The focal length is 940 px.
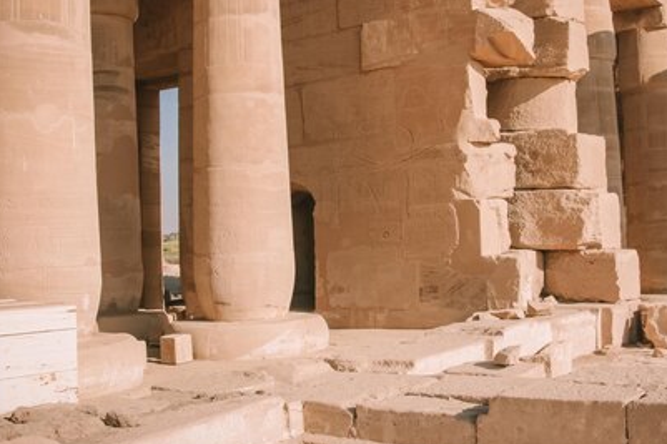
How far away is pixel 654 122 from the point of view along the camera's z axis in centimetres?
1692

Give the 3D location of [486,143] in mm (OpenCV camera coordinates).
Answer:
(1782, -910, 10848)

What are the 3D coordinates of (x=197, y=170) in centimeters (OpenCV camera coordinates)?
(-130, -50, 912)

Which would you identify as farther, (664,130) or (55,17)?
(664,130)

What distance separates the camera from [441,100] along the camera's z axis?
35.3 feet

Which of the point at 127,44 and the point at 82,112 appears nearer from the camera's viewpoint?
the point at 82,112

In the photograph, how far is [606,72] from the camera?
15.0 m

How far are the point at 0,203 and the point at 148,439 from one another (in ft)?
9.13

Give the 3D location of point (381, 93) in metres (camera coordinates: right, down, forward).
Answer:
(0.58, -1.54, 11.21)

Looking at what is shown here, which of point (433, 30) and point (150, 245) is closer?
point (433, 30)

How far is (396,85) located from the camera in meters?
11.1

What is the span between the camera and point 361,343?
375 inches

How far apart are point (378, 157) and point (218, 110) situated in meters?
2.77

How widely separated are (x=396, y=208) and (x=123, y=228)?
10.3 ft

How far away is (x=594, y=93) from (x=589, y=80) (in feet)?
0.76

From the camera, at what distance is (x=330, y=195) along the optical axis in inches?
456

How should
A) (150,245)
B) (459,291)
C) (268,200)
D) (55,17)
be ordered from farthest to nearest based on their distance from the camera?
1. (150,245)
2. (459,291)
3. (268,200)
4. (55,17)

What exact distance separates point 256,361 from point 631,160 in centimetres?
1119

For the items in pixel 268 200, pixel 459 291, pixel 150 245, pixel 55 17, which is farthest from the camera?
pixel 150 245

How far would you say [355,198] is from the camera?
1134cm

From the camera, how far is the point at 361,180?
11305mm

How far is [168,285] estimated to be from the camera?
27958mm

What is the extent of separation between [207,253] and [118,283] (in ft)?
7.44
